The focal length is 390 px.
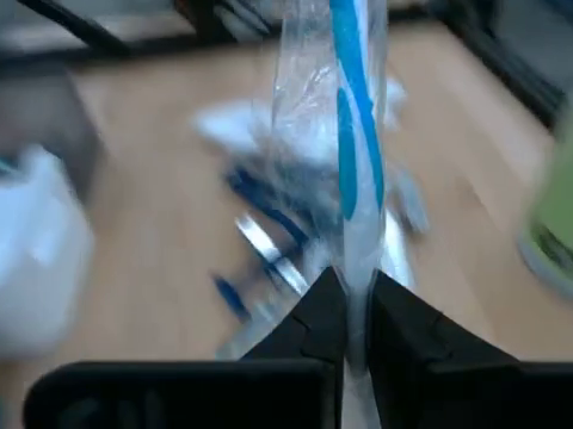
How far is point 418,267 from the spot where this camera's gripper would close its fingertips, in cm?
20.1

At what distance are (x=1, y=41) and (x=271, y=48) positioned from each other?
44.6 cm

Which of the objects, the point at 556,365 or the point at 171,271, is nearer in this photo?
the point at 556,365

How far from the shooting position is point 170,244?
33.8 centimetres

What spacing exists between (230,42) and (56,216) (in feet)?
1.36

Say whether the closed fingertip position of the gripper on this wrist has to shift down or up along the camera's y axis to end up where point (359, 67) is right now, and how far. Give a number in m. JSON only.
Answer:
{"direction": "up", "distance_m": 0.054}

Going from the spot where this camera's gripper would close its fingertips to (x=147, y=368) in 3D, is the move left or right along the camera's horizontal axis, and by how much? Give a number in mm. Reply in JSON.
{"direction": "left", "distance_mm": 30}

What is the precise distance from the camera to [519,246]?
28.6 cm

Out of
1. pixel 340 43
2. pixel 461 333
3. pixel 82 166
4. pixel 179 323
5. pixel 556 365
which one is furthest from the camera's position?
pixel 82 166

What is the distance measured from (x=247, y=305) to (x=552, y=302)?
216 mm

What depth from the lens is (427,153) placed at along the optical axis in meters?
0.38

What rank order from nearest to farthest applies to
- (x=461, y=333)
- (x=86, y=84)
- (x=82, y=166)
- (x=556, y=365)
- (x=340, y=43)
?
(x=556, y=365), (x=461, y=333), (x=340, y=43), (x=82, y=166), (x=86, y=84)

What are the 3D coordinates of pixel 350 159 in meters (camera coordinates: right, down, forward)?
(0.015, -0.013, 0.092)

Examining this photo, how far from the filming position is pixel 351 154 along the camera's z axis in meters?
0.09

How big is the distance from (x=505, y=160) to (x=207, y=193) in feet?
0.96

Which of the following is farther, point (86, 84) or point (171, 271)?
point (86, 84)

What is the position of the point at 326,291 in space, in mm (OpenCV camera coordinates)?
(9, 17, 87)

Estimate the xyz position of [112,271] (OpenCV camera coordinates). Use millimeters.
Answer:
(-142, 47, 326)

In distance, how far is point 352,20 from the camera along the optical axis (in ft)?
0.29

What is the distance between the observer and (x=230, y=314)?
0.28m

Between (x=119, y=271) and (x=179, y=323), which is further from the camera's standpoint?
(x=119, y=271)

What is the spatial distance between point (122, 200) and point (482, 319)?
1.096ft

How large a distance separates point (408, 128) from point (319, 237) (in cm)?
18.7

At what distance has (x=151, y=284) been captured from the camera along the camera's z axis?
12.28 inches

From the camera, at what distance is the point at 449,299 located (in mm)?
267

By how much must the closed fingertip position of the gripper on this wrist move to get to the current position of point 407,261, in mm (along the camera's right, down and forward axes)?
(75, 17, 181)

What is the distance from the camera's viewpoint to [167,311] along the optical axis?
0.29 meters
